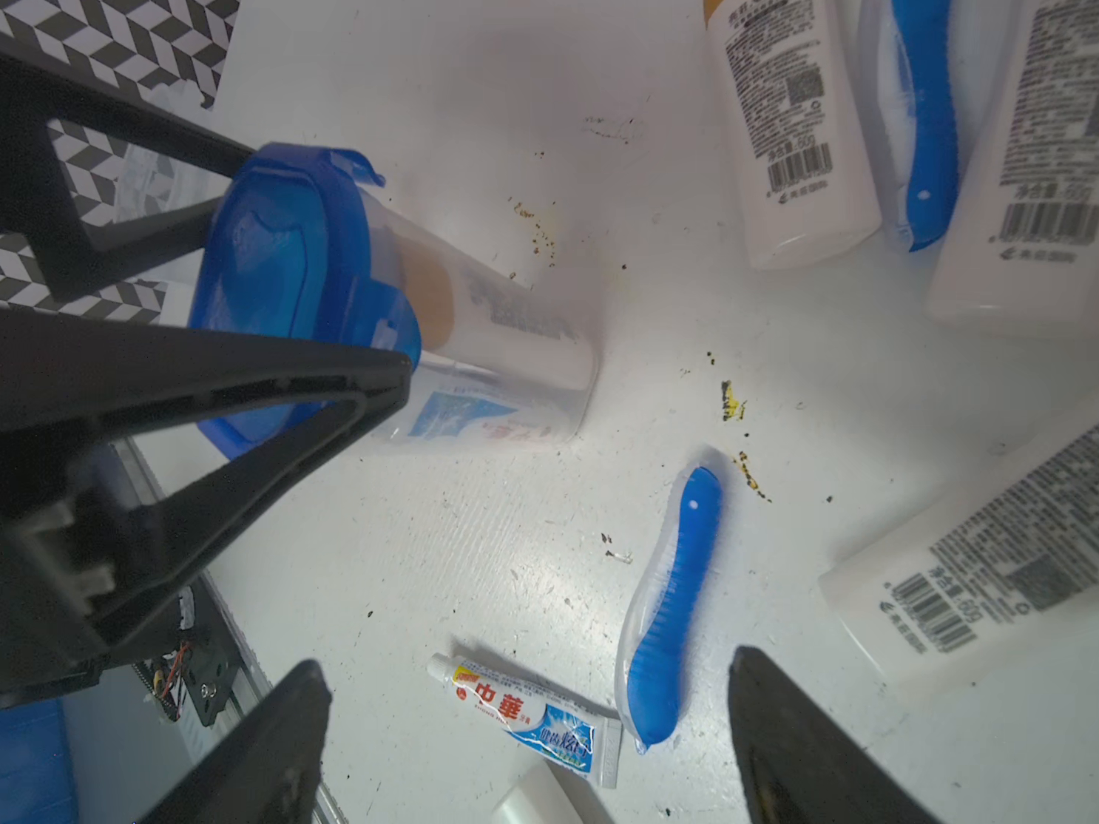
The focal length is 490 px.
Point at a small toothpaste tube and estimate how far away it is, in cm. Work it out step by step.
Position in the image: (575, 736)
Edge pixels: (428, 662), (618, 757)
Apparent size = sqrt((618 - 428)**2 + (757 - 662)**2) = 212 px
Real size ~ 10.3 cm
Depth = focal length * real size / apparent size = 490 * 10.3 / 212 = 23.8 cm
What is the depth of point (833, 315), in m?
0.179
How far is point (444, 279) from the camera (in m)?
0.152
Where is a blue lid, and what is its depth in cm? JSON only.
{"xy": [284, 277], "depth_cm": 13.2}
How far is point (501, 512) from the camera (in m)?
0.256
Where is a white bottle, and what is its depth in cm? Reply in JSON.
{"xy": [772, 21], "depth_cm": 18.0}
